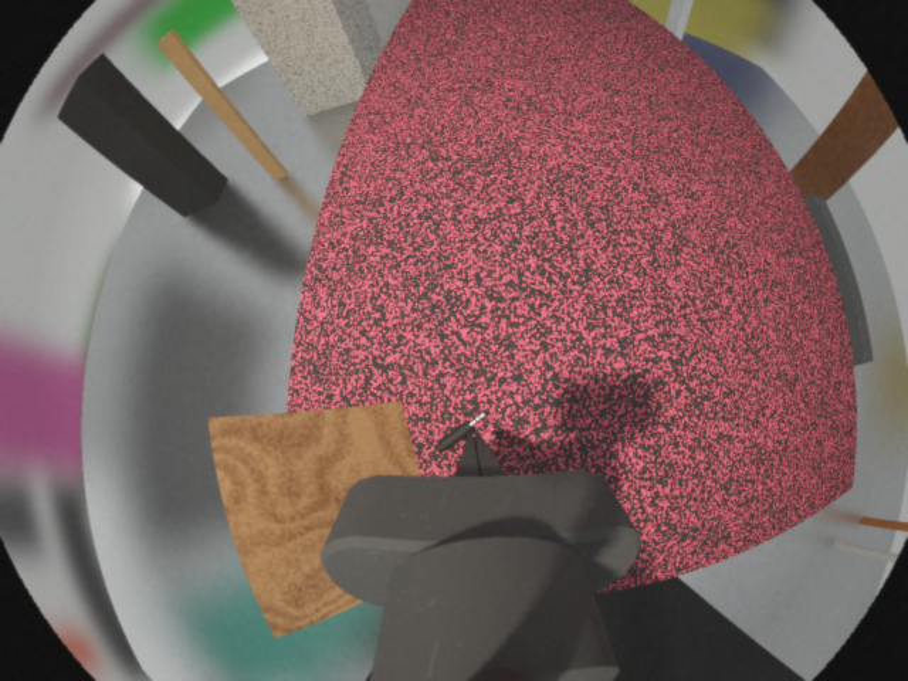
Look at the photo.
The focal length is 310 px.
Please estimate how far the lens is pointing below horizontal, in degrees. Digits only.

74

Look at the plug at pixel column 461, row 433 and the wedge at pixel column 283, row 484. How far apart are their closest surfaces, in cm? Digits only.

2

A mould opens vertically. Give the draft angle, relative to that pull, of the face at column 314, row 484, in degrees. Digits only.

32

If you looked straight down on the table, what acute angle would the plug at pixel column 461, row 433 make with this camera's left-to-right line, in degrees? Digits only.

38

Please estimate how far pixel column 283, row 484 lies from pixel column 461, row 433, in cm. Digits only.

13

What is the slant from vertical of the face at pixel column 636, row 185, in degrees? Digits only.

90

